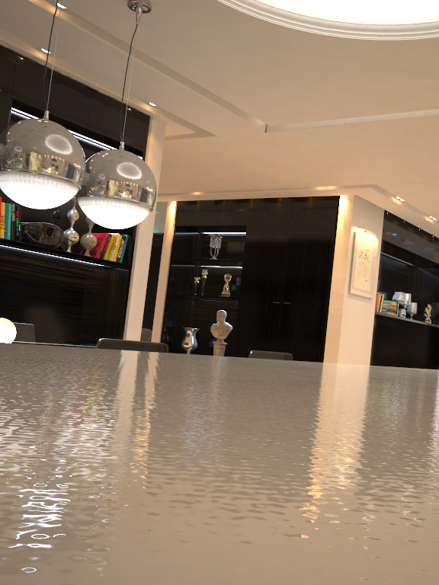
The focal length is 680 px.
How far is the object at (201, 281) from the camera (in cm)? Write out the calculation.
Opposite edges: (202, 269), (196, 294)
Real size ≈ 34.2 cm
Size in the image = sqrt((202 - 196)^2 + (294 - 269)^2) = 26 px
Distance = focal length * real size / size in the image = 680 * 34.2 / 26 = 894.5 cm
